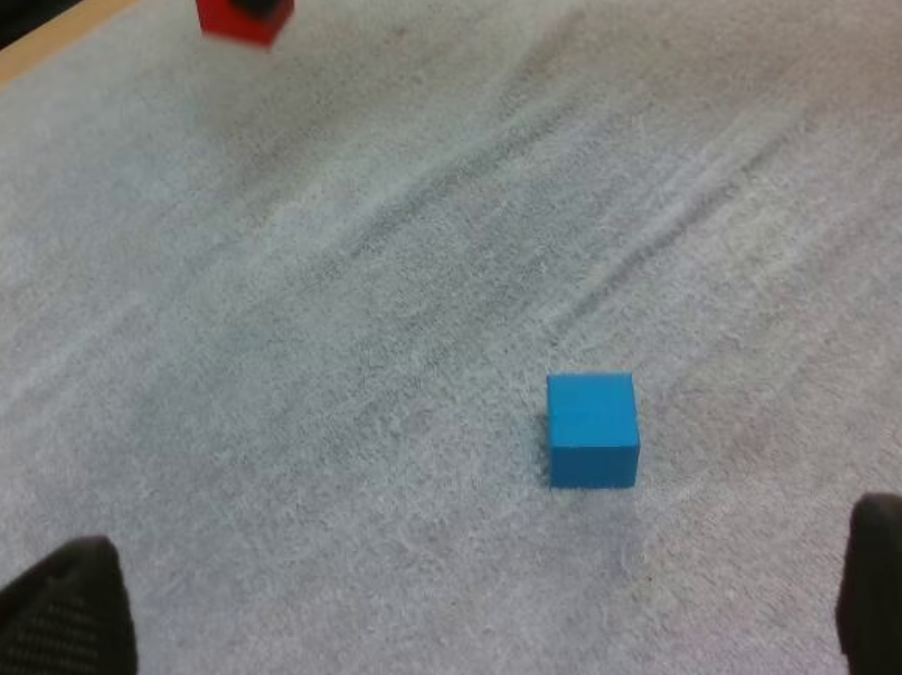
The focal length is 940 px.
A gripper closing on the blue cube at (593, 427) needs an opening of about 3.9 cm.
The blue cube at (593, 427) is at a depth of 39.9 cm.
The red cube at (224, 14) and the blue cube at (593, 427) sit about 28.9 cm from each other.
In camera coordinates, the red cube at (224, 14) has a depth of 49.9 cm.
